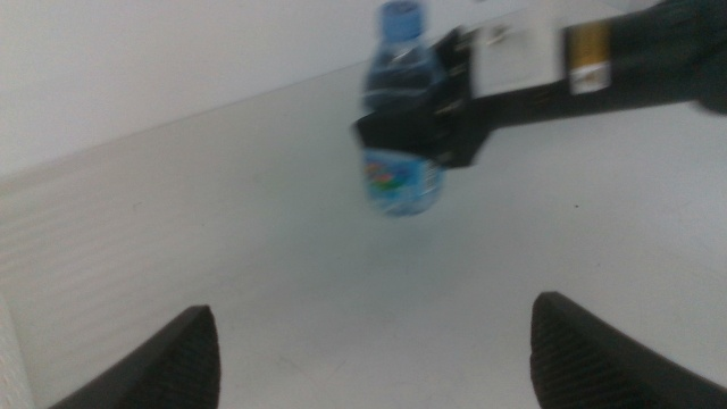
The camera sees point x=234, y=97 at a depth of 62.6 cm.
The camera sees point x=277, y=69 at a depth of 63.2 cm.
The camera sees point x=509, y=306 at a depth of 40.2 cm.
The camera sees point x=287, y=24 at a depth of 60.4 cm.
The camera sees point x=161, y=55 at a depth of 55.5 cm.
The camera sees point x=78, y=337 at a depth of 40.5 cm.
